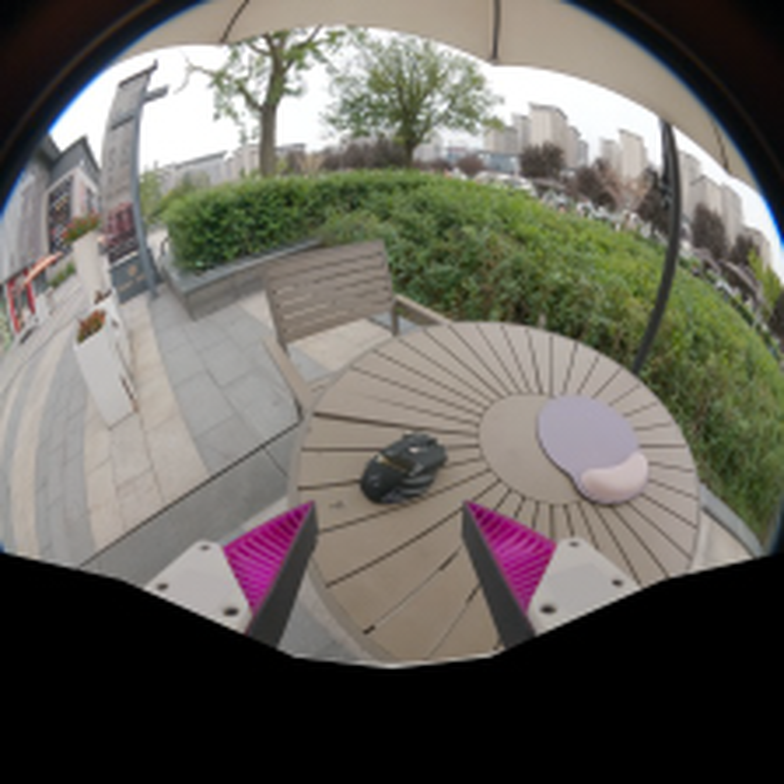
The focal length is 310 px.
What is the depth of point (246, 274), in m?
2.69
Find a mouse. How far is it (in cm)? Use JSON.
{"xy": [407, 467], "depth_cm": 39.2}
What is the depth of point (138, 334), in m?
2.40
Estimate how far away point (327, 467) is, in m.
0.43
